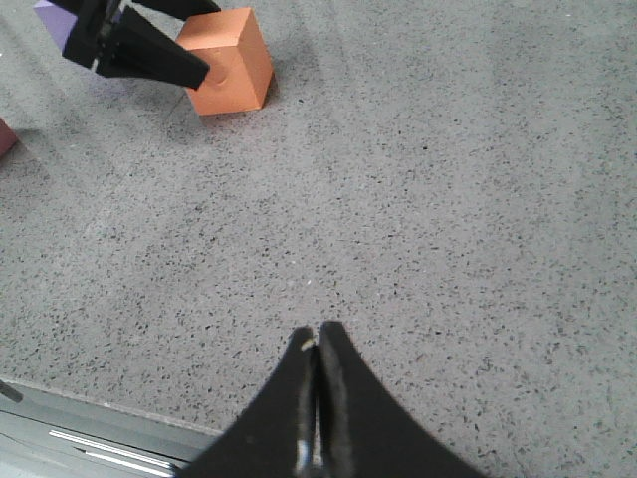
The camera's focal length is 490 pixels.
Judging from the image, how far is the spot at (626, 454) from the spot at (85, 99), in meters? Roughly 0.520 meters.
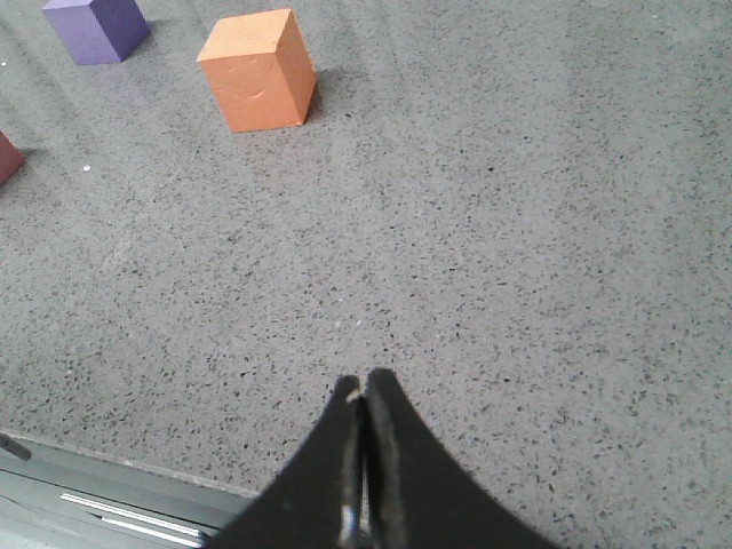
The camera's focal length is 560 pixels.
Judging from the image, how far is the spot at (649, 445) from the spot at (293, 389), in meters? Roughly 0.157 meters.
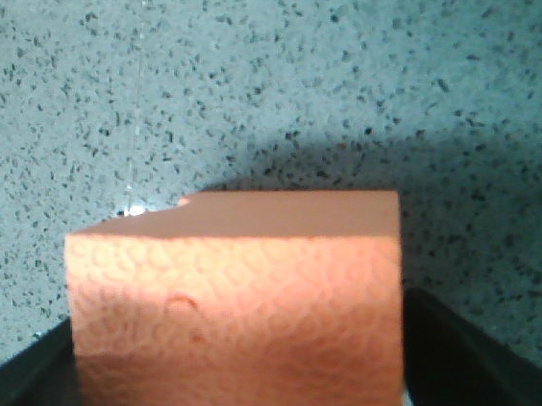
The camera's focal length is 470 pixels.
Judging from the image, how far is the spot at (31, 99) from the spot at (339, 168), in meters? Roughly 0.103 meters.
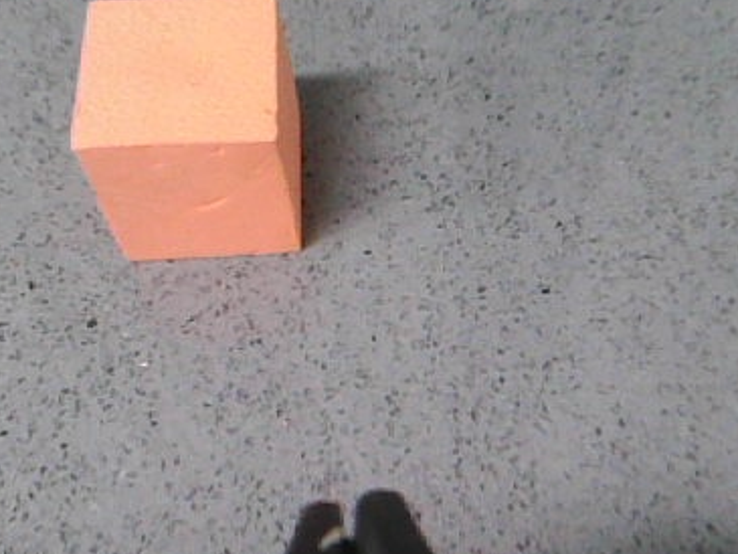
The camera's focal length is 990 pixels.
Judging from the image, how far is the spot at (154, 85) from the spot at (356, 397), in meters? Roughly 0.112 meters.
